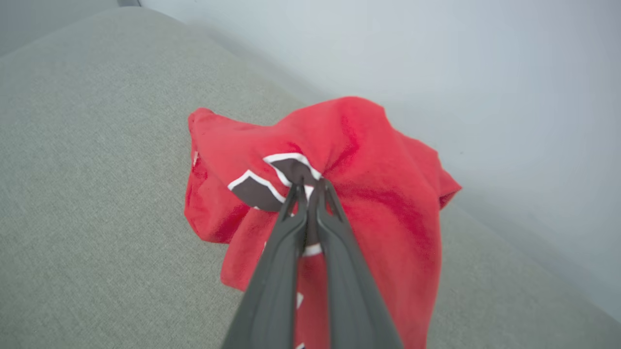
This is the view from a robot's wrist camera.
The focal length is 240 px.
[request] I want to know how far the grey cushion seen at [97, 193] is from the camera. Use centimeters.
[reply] 24.6
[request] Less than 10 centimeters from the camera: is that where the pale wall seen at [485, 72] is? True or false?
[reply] False
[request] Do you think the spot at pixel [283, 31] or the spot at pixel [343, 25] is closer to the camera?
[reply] spot at pixel [343, 25]
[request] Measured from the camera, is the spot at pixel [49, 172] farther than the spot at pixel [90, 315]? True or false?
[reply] True
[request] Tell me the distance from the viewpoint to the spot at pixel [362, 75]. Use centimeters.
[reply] 41.1
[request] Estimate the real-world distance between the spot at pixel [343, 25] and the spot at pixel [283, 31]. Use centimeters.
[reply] 13.7
